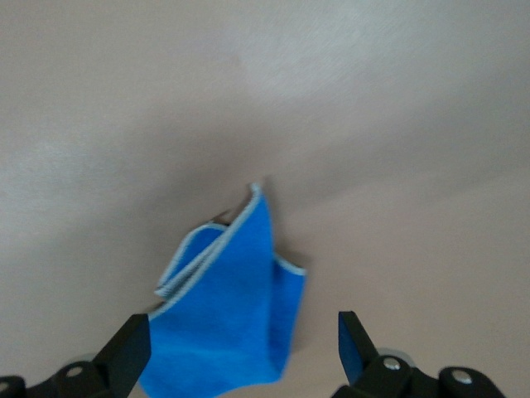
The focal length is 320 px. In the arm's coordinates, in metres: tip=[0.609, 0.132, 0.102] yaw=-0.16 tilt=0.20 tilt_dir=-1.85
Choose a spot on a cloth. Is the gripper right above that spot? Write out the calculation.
Cloth: at (221, 327)
Spot straight below the gripper: (254, 239)
Error right in the image: about -0.028 m
Error up in the image: about -0.072 m
Image right, in the arm's axes = (cos(yaw), sin(yaw)) = (cos(-0.16), sin(-0.16)) = (0.987, -0.159)
Image up, in the arm's axes = (-sin(yaw), cos(yaw)) = (0.159, 0.987)
Move = error right * image right + error up * image up = -0.028 * (0.987, -0.159) + (-0.072) * (0.159, 0.987) = (-0.039, -0.067) m
Goal = tip + move = (0.609, 0.132) + (-0.039, -0.067) = (0.570, 0.065) m
Distance to move = sqrt((-0.039)^2 + (-0.067)^2) = 0.078 m
Lined up (within 0.02 m)? 0.078 >= 0.02, so no
